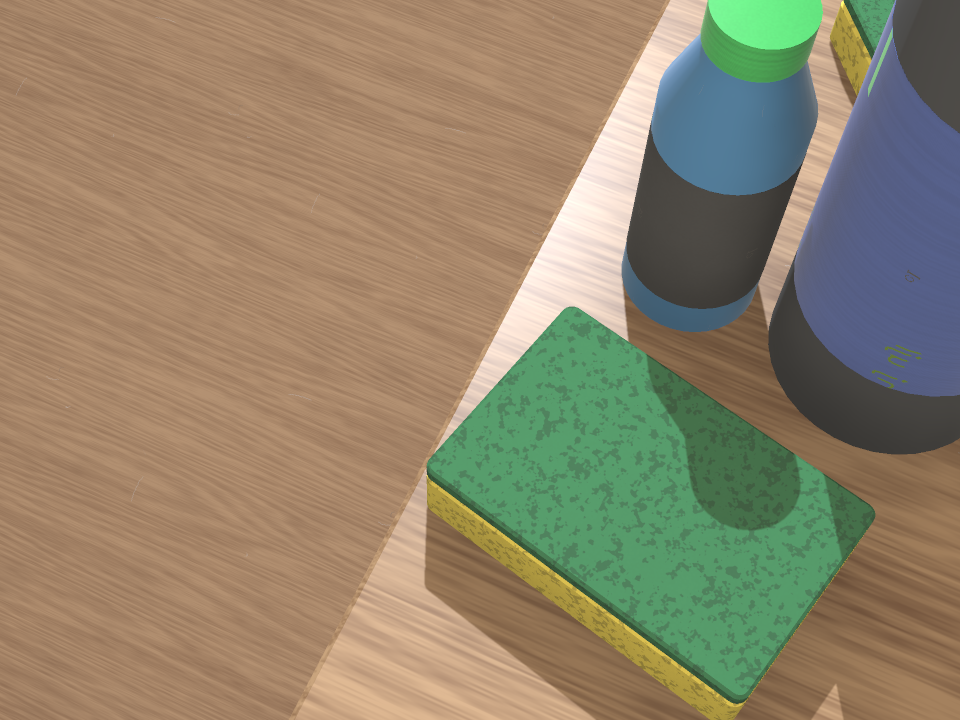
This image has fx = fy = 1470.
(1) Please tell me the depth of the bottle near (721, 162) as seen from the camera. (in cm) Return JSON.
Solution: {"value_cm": 40.8}
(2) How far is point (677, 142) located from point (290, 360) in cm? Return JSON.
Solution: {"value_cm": 114.2}
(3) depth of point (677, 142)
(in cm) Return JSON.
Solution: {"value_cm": 41.2}
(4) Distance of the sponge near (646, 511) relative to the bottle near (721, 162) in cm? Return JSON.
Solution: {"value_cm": 10.1}
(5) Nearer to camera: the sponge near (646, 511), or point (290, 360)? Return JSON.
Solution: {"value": "sponge near (646, 511)"}
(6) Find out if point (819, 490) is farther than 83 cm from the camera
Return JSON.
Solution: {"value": false}
